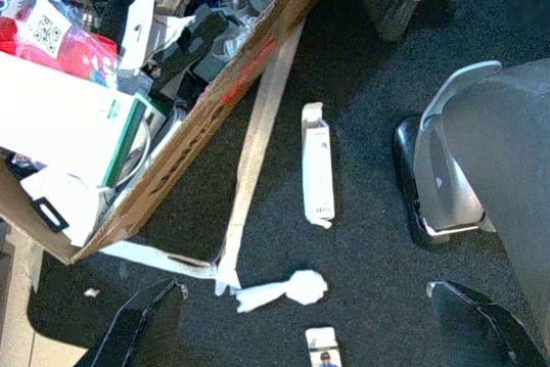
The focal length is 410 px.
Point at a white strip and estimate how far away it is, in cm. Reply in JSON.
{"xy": [262, 139], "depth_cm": 60.5}
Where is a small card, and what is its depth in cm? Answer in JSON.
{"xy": [327, 364], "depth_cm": 64.3}
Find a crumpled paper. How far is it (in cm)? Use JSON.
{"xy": [282, 292], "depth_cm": 62.9}
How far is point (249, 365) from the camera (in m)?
0.680
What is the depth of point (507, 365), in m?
0.075
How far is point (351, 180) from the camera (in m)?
0.608
